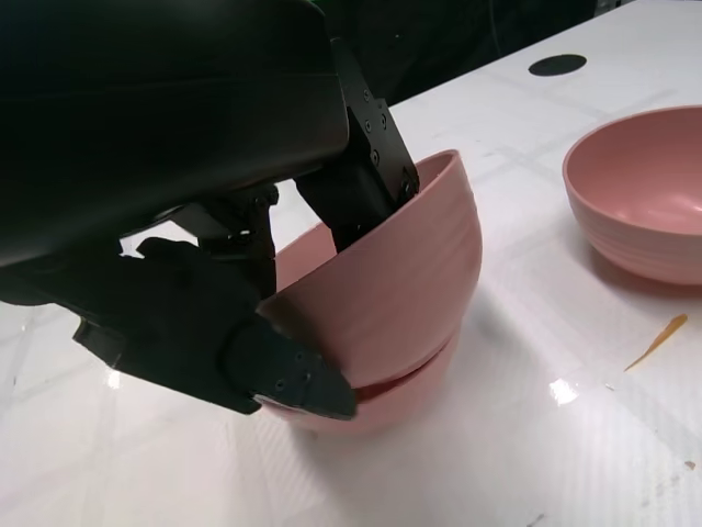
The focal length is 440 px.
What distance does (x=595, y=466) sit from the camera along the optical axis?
17.9 cm

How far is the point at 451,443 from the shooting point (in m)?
0.204

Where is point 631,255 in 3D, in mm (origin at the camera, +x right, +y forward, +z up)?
(137, 216, 4)

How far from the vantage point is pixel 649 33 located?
0.478 m

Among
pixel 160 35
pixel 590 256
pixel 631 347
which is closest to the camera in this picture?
pixel 160 35

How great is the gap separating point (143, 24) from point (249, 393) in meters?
0.078

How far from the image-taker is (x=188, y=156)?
0.213 feet

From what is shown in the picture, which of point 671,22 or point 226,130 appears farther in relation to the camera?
point 671,22

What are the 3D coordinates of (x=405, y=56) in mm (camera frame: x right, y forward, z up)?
(89, 801, 383)

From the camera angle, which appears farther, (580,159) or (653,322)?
(580,159)

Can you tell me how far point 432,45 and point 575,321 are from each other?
0.721m

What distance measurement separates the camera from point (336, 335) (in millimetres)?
126

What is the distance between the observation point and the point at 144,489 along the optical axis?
0.233 m

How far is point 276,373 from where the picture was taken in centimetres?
10.7

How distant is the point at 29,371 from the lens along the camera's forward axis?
340 mm

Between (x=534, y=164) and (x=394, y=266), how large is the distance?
28.1 centimetres

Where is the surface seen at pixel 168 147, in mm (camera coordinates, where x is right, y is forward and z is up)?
(-27, 62, 17)

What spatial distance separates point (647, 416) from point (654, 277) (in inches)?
2.89

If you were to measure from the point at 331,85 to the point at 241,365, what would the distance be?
0.210 feet

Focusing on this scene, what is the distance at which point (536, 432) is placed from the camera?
19.6 cm

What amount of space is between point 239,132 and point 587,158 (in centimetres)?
25.8

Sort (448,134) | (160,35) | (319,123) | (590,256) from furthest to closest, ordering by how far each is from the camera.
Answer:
(448,134) > (590,256) > (319,123) > (160,35)
